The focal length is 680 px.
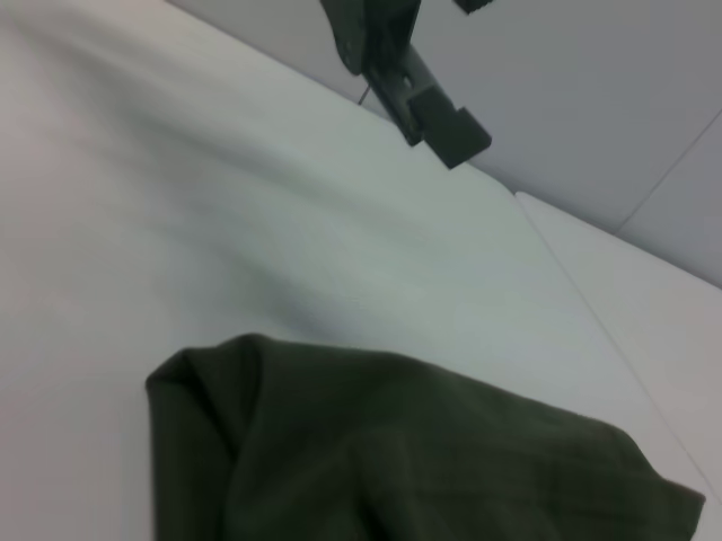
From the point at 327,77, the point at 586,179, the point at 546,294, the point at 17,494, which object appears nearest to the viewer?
the point at 17,494

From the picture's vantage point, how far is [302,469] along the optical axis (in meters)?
0.244

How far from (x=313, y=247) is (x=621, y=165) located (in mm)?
568

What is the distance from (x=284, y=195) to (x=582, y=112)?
479 mm

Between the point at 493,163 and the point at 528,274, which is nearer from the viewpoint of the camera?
the point at 528,274

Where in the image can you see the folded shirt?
(396, 451)

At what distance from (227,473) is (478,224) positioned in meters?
0.462

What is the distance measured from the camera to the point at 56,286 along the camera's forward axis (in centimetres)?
29.4

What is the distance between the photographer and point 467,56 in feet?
2.478

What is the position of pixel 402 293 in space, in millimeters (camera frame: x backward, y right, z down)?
(-458, 23, 15)

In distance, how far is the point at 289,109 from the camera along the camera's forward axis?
0.625 meters

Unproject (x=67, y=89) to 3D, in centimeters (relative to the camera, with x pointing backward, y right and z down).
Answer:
(-43.0, -18.7, -11.4)

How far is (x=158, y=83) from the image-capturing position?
0.511m

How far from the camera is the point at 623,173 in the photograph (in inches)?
34.55

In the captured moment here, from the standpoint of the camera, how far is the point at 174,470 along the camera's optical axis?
23.9 cm

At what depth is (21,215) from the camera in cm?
31.8

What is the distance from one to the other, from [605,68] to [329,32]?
1.048 ft

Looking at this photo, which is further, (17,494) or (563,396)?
(563,396)
